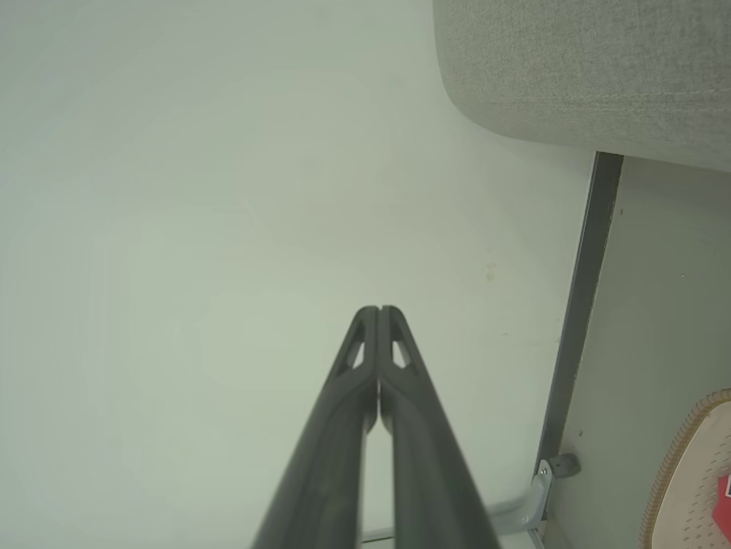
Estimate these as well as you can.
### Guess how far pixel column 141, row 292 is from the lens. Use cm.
60.3 centimeters

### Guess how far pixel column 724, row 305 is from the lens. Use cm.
44.8 centimeters

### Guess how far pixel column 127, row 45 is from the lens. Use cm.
49.1 centimeters

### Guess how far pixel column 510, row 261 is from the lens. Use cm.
65.8 centimeters

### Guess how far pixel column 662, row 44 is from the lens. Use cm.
15.6 centimeters

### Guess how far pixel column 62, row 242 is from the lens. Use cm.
56.0 centimeters

